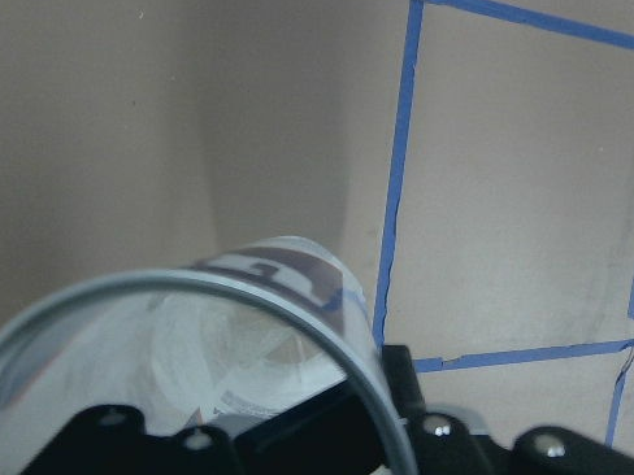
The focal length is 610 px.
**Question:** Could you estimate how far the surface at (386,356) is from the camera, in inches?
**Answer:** about 6.0 inches

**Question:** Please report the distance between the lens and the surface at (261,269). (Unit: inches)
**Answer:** about 8.9 inches

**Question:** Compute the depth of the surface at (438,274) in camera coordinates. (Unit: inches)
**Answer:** about 15.9 inches

